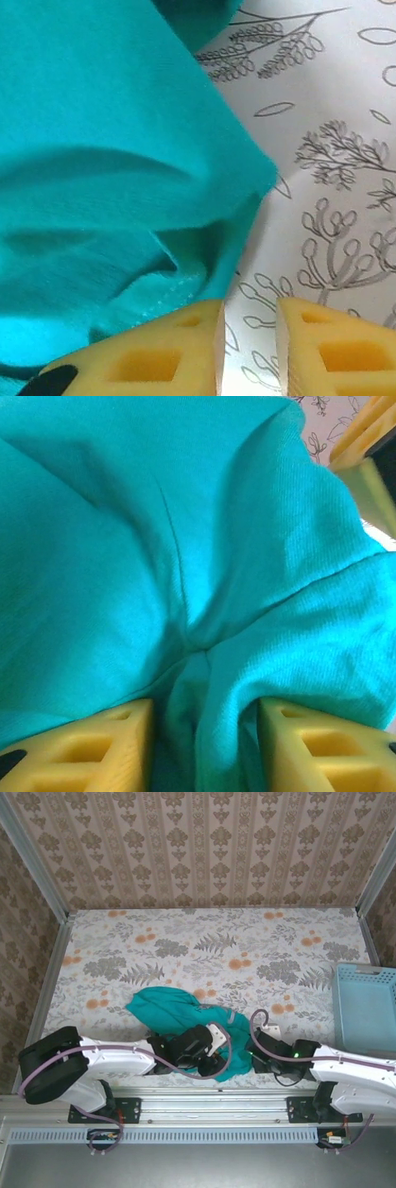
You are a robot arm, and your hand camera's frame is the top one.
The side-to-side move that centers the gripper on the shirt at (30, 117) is 42 mm to the left.
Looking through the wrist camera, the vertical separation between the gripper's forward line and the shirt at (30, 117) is 46 mm up.
